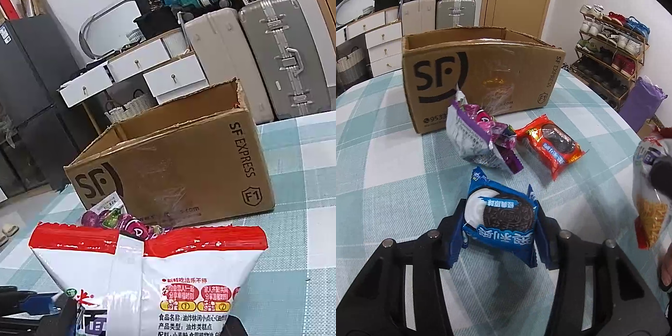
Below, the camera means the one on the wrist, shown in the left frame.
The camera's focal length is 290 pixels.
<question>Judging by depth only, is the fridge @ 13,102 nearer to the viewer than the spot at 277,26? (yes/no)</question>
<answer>no</answer>
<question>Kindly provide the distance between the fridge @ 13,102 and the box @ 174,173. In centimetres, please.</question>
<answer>238.6 centimetres</answer>
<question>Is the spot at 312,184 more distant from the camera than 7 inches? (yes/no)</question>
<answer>yes</answer>
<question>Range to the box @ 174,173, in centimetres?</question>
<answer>26.9 centimetres</answer>
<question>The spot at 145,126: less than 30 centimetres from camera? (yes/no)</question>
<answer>no</answer>
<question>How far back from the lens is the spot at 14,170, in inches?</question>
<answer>107.4 inches</answer>
